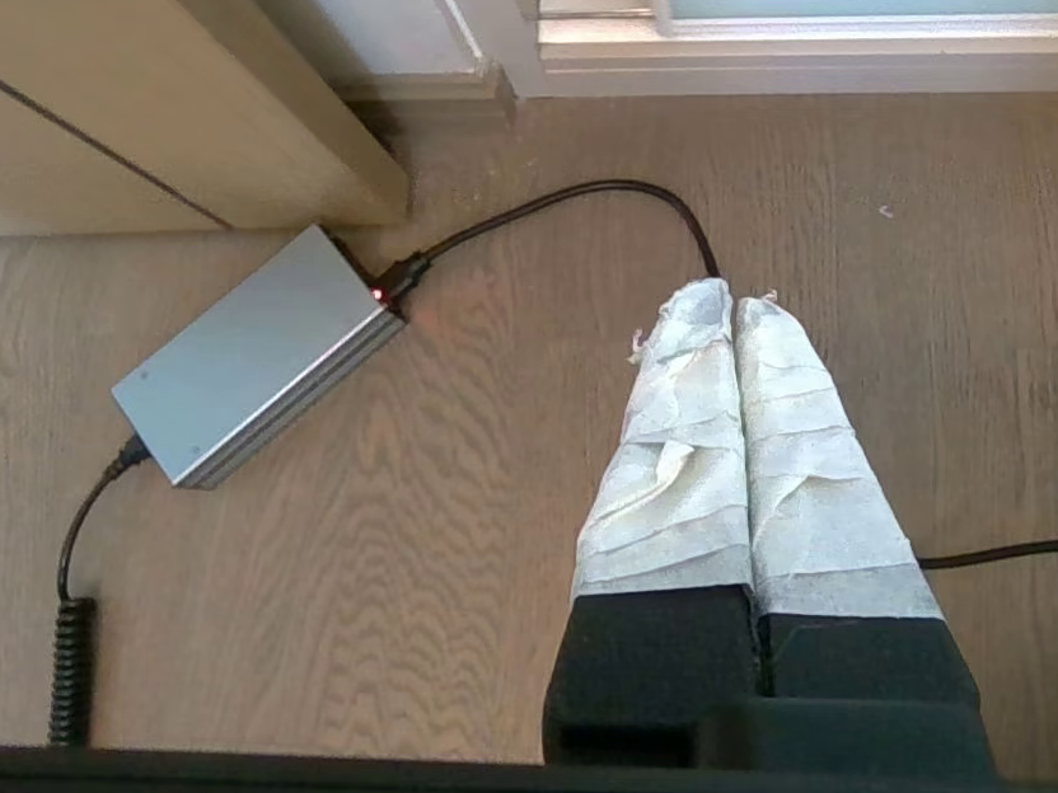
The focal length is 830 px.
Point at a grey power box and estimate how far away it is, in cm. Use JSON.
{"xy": [296, 325], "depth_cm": 67.5}
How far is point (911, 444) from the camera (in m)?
0.669
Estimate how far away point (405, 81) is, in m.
0.702
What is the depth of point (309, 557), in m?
0.688
